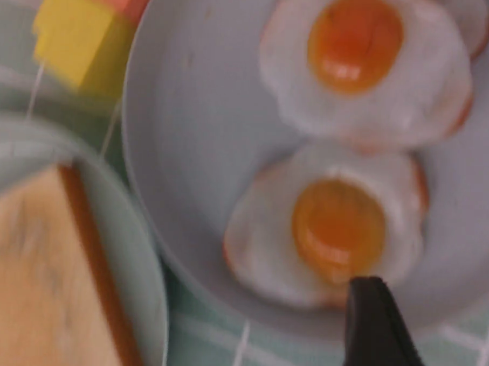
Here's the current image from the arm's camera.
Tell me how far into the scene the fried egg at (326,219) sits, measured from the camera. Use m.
Maybe 0.213 m.
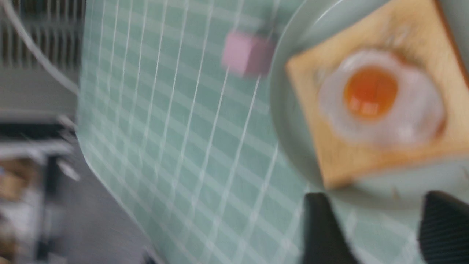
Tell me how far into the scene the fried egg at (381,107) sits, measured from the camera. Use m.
Maybe 0.218 m.
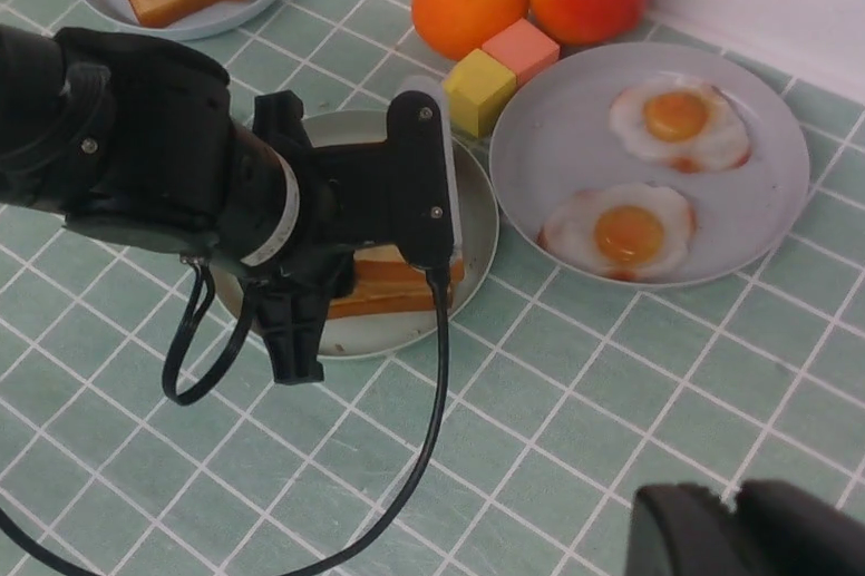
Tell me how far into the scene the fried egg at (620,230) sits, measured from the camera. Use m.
Maybe 0.616 m.
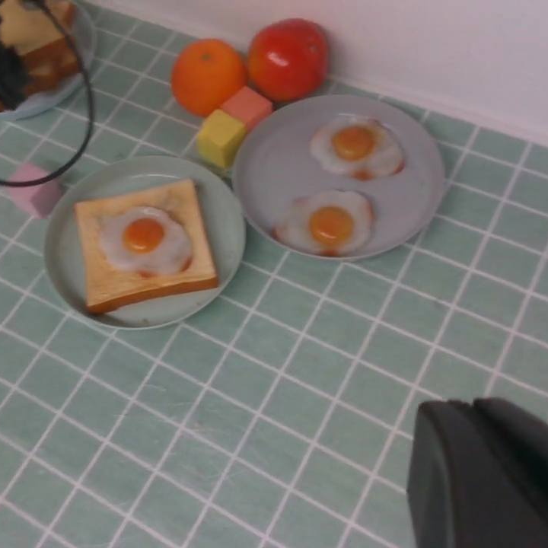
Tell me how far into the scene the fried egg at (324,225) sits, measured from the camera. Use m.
Maybe 0.622 m.
